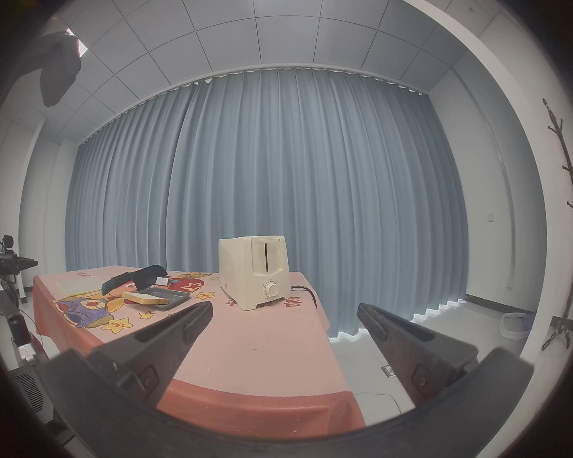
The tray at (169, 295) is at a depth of 35 cm.
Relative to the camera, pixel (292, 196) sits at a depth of 122 cm.
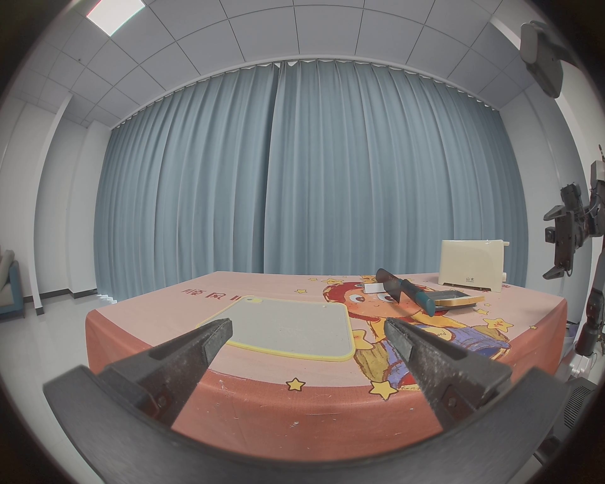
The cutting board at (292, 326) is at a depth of 26 cm.
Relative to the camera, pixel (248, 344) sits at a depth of 20 cm.
